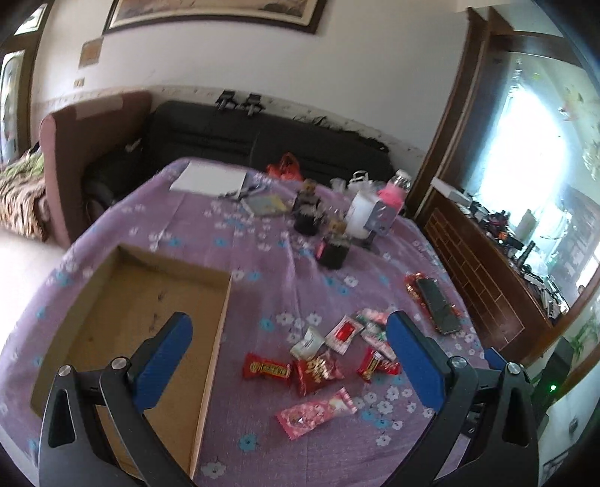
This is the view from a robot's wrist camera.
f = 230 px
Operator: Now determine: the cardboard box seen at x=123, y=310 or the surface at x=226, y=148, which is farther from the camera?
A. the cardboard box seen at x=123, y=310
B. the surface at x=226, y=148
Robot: B
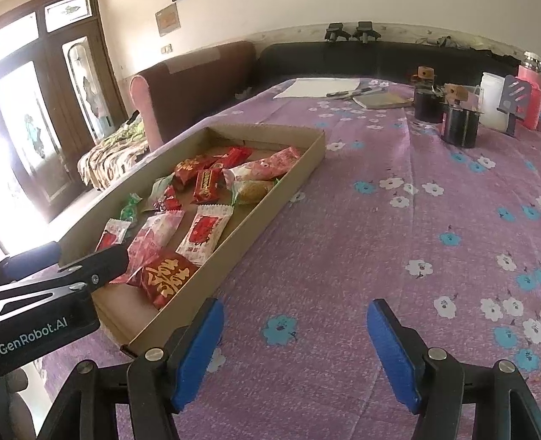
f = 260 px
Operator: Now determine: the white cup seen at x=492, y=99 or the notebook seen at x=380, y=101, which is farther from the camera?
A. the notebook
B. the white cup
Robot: A
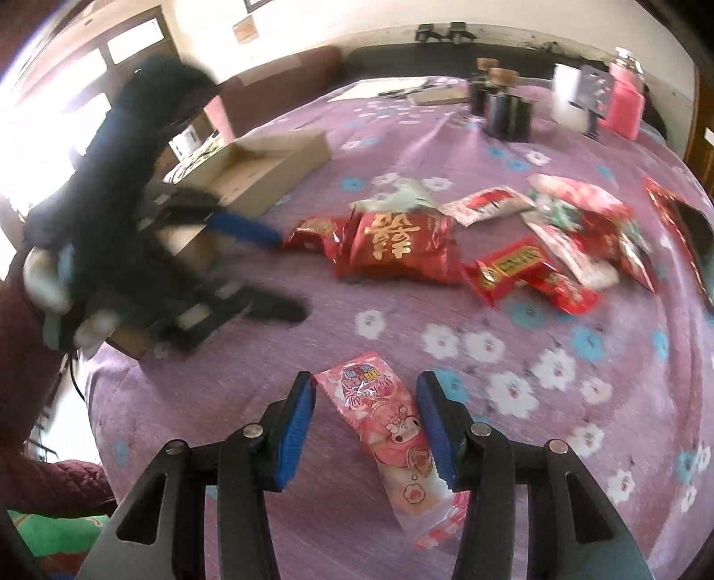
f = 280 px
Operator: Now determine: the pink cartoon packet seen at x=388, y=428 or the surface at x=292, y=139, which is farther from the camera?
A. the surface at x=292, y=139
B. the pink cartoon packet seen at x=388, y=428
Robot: A
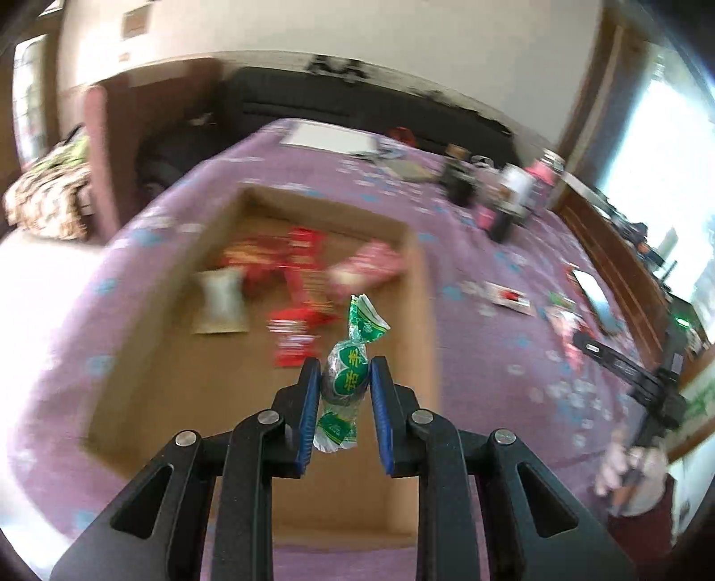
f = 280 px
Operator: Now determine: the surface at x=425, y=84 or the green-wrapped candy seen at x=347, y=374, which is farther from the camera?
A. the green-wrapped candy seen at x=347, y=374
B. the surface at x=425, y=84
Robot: B
